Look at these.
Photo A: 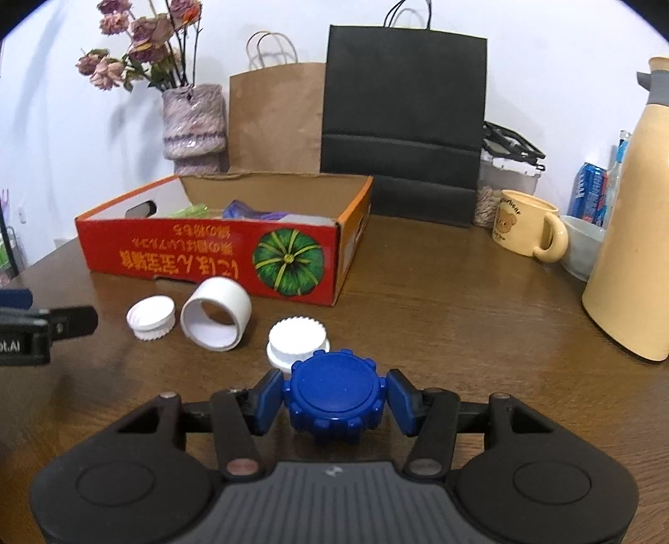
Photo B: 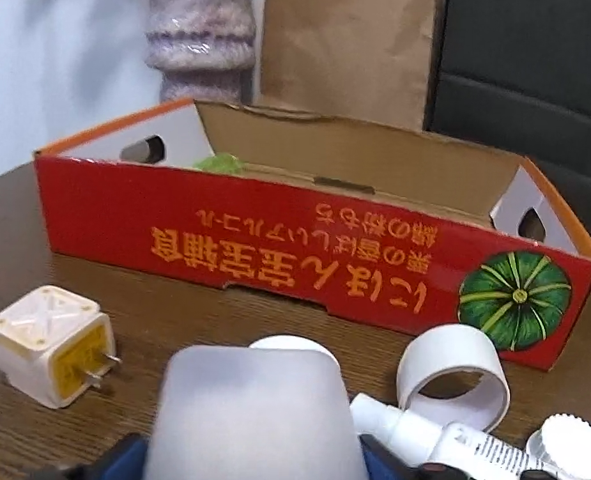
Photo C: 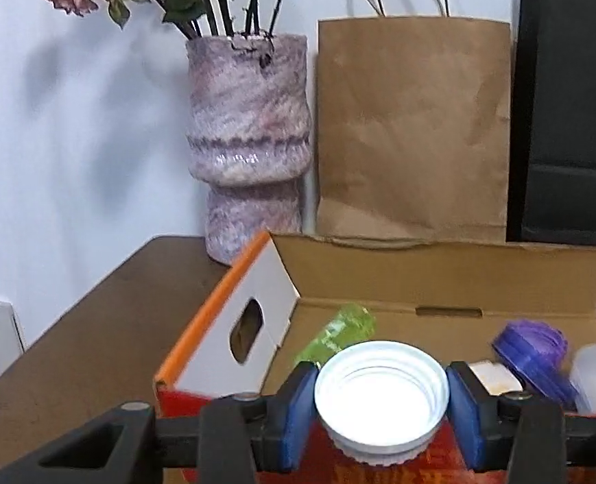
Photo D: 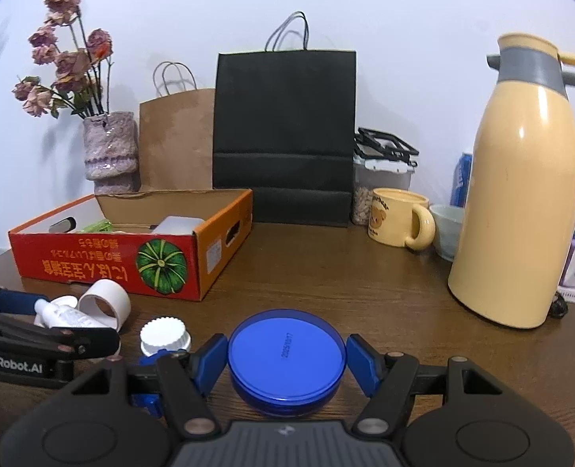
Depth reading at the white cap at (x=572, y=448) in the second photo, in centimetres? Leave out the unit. 15.9
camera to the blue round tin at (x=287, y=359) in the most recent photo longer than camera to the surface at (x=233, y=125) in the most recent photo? No.
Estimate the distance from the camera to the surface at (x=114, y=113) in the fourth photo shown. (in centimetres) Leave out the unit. 52.2
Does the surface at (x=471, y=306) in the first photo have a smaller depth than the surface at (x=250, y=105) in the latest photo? Yes.
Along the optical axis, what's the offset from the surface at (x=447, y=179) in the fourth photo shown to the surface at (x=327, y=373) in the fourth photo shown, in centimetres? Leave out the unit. -46.2
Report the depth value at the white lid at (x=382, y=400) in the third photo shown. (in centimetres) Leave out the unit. 13.1
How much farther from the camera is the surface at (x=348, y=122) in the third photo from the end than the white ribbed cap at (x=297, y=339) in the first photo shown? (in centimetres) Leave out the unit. 23.8
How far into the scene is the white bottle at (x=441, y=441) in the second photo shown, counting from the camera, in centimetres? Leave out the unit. 14.8
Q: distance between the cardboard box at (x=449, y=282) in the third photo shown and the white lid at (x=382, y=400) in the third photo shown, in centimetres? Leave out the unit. 31.7
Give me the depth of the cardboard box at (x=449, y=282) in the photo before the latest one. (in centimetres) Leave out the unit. 42.9
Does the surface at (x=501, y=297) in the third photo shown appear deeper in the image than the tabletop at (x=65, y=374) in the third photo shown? Yes.
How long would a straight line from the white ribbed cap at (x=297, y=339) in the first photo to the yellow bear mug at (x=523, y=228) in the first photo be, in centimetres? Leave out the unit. 35.6
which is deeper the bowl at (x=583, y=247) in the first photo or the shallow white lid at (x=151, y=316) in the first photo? bowl
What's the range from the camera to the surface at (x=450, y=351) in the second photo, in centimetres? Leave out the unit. 16.8
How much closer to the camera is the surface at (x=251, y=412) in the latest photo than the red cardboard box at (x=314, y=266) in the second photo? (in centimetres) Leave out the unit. 9.3
